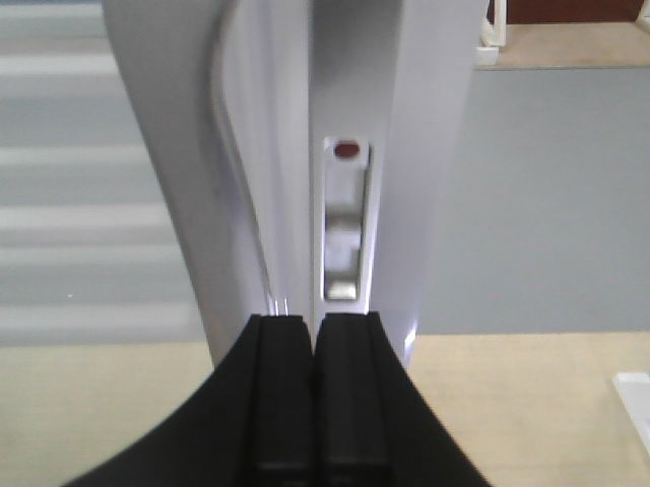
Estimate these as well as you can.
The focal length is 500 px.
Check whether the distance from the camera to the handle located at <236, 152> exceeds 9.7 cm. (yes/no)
Yes.
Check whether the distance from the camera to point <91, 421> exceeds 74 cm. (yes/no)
Yes.
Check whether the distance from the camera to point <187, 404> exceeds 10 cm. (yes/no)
No.
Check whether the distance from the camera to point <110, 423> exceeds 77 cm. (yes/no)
Yes.
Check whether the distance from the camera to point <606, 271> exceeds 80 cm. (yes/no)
Yes.
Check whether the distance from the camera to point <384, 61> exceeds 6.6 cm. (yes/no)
Yes.
